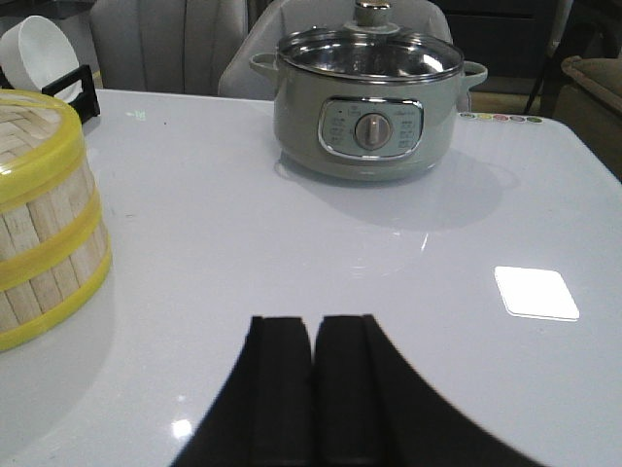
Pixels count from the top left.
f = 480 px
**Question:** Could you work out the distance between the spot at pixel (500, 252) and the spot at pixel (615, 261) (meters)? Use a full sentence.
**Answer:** The spot at pixel (500, 252) and the spot at pixel (615, 261) sit about 0.120 m from each other.

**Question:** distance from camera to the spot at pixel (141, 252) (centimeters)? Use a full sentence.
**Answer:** The range from the camera to the spot at pixel (141, 252) is 48.2 cm.

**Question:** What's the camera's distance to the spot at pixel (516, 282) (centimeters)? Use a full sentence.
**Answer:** From where the picture was taken, the spot at pixel (516, 282) is about 46.3 cm away.

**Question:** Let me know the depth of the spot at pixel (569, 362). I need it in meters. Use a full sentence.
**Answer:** The distance between the lens and the spot at pixel (569, 362) is 0.386 m.

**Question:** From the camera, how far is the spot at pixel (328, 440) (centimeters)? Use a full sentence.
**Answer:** The distance between the lens and the spot at pixel (328, 440) is 8.0 cm.

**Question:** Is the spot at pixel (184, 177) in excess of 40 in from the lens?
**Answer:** no

